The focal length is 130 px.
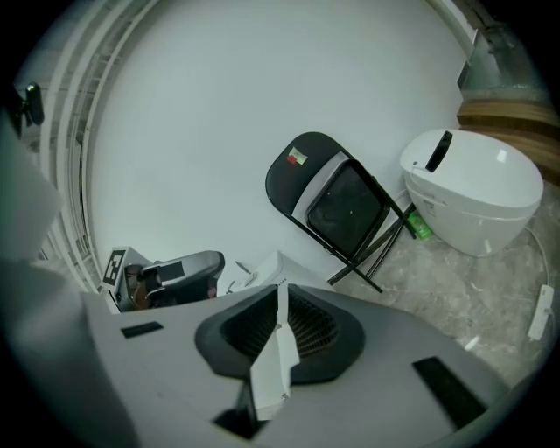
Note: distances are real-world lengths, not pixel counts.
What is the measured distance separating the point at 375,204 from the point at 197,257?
2.838ft

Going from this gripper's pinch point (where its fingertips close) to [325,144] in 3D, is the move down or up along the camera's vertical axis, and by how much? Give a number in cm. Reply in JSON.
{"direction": "up", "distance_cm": 41.8}

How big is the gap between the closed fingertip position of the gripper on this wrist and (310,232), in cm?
52.0

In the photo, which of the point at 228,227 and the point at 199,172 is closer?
the point at 199,172

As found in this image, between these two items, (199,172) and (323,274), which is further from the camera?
(323,274)

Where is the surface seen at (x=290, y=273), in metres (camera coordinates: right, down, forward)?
(0.039, 0.218, 0.521)

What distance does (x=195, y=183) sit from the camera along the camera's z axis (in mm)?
673

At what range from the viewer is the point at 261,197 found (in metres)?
0.723

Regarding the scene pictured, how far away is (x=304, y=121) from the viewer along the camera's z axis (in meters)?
0.566

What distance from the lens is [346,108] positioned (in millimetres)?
528

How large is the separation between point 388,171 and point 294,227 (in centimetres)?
69.5

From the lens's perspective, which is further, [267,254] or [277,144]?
[267,254]

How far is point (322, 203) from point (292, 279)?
0.367m

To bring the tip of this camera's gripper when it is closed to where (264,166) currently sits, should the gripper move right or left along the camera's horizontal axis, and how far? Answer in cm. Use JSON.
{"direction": "left", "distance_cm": 7.5}

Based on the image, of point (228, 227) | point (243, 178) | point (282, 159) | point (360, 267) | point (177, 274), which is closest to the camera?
point (177, 274)

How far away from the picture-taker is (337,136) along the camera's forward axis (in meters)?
0.596

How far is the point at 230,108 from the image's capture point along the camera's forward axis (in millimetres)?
524

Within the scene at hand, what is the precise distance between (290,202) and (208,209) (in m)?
0.500

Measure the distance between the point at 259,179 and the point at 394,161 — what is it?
2.744ft

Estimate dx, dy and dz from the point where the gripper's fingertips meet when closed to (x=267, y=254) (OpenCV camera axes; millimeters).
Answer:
(-82, 176, 768)

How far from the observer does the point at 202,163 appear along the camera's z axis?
0.632 meters

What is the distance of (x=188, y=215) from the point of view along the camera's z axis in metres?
0.749

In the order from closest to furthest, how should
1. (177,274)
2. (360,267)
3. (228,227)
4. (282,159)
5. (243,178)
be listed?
(177,274)
(282,159)
(243,178)
(228,227)
(360,267)

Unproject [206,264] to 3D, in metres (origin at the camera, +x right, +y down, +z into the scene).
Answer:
(-0.093, 0.055, 0.147)

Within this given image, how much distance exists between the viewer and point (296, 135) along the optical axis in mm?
596

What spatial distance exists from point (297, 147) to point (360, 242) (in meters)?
0.615

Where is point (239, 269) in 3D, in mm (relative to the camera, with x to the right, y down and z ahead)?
(-308, 370, 929)
